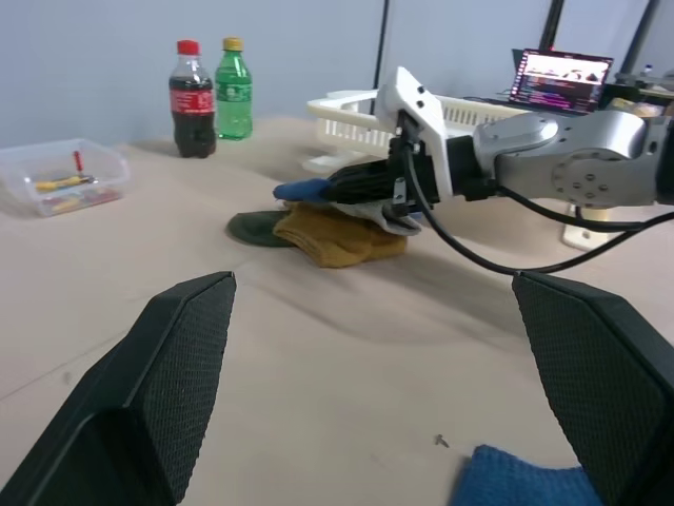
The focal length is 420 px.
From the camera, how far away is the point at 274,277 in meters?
0.340

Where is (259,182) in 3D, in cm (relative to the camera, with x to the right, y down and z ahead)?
(-10.5, -9.9, 54.0)

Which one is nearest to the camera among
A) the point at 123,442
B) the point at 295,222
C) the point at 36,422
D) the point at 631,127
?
the point at 123,442

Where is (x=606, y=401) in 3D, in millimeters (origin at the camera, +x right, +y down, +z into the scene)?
(44, 24, 69)

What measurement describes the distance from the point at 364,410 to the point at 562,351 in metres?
0.164

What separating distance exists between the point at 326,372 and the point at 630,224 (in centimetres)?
24.5

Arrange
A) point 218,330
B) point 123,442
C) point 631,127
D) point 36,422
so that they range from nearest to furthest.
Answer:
point 123,442
point 218,330
point 36,422
point 631,127

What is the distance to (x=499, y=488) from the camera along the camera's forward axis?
18.7 centimetres

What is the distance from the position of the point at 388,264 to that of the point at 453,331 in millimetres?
97

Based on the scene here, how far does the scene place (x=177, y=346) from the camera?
0.069 meters

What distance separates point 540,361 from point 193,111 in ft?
1.921

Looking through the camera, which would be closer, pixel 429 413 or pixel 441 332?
pixel 429 413

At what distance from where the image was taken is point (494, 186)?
1.042ft

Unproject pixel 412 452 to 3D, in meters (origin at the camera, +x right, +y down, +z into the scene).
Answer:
(0.036, 0.097, 0.207)

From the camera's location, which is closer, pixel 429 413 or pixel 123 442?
pixel 123 442

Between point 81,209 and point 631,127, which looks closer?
point 631,127

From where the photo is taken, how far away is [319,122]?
51.3 centimetres

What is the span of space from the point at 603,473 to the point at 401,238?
0.325 m

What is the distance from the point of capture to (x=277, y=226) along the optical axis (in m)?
0.394

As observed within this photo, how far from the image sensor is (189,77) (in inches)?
21.79

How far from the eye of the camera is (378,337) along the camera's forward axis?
284mm

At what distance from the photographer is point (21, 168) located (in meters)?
0.452

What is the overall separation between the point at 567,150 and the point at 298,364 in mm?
229
